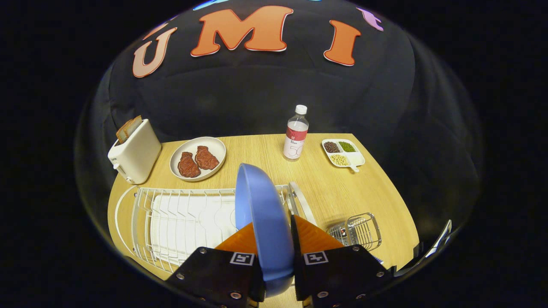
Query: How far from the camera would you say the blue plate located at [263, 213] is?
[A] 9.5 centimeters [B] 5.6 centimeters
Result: A
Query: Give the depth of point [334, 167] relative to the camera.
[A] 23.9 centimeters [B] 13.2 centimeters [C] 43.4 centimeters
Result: C
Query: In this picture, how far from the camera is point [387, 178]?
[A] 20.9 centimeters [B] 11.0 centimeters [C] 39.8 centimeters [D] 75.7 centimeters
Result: C
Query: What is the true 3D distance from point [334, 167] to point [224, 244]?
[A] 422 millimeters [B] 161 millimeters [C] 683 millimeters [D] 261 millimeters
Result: A
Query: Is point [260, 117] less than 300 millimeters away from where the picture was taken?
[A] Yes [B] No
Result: B
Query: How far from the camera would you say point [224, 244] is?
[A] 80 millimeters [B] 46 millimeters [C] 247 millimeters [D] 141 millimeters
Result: A
